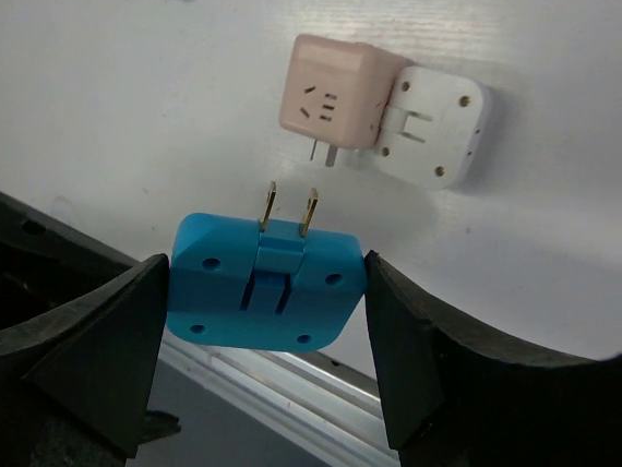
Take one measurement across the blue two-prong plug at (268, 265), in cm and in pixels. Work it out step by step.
Physical span ≈ 6.1 cm
Edges: (172, 257), (365, 274)
Apparent span = √((365 − 172)² + (274 − 257)²) = 194 px
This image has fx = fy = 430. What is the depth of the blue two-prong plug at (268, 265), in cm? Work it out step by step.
Depth = focal length × physical span / apparent span = 430 × 6.1 / 194 = 13.5 cm
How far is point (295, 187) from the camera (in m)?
0.340
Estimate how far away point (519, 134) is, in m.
0.247
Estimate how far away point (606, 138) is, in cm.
22.5
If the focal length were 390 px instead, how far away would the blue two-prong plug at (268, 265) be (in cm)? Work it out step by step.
Depth = focal length × physical span / apparent span = 390 × 6.1 / 194 = 12.3 cm
